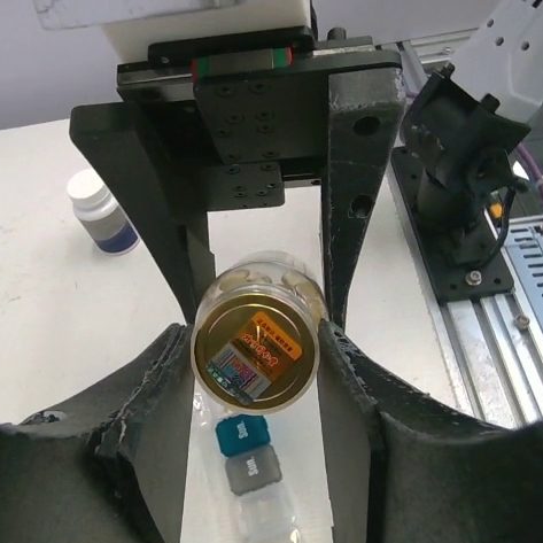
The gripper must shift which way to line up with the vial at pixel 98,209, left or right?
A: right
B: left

B

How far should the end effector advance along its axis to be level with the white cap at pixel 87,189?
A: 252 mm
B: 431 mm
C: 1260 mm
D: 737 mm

A

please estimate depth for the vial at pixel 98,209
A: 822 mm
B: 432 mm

B

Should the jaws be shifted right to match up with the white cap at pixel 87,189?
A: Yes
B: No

B

